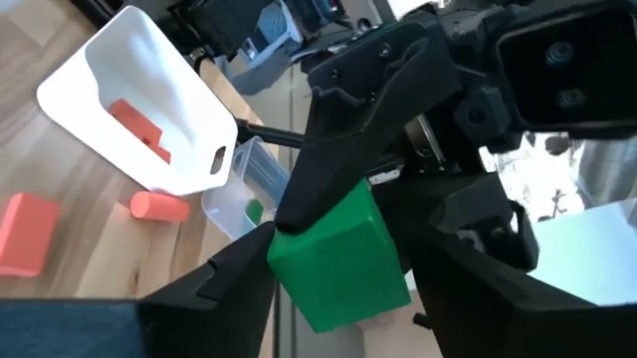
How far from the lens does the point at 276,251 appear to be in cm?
9.0

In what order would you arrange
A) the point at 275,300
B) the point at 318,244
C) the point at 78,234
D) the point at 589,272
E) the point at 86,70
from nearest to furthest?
the point at 318,244 < the point at 86,70 < the point at 78,234 < the point at 275,300 < the point at 589,272

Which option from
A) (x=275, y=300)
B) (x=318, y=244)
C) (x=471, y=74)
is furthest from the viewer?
(x=275, y=300)

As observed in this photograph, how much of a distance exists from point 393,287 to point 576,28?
116 mm

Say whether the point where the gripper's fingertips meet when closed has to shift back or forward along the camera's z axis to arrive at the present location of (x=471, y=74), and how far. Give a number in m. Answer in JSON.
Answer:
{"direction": "forward", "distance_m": 0.029}

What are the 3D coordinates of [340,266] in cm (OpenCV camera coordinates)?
(0.6, 2.4, 9.1)

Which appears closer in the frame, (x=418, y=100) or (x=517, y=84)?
(x=418, y=100)

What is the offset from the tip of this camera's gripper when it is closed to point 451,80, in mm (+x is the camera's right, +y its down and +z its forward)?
(39, -57, 11)

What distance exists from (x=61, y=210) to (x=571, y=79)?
0.38 m

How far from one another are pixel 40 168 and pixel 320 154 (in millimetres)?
309

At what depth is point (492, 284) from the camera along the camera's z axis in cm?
6.5

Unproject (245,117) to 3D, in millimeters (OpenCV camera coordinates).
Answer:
(-160, -136, 684)

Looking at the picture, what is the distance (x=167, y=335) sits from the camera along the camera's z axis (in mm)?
42

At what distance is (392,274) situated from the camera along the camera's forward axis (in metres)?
0.09

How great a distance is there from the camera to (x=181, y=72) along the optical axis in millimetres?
412

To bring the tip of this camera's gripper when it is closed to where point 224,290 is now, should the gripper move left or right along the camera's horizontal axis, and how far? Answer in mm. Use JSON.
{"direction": "left", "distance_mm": 29}

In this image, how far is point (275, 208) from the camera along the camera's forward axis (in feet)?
2.13

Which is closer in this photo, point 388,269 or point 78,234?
point 388,269

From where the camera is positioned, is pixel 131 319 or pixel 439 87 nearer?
pixel 131 319

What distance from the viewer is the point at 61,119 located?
0.31 meters

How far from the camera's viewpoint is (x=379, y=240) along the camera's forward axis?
0.288 ft

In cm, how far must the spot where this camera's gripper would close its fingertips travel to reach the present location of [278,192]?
54.3

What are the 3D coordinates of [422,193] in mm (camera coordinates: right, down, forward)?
(46, 5, 145)

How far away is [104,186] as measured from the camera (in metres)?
0.34

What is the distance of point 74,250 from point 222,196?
18.9 centimetres

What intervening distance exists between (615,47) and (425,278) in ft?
0.35

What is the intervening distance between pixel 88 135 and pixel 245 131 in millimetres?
240
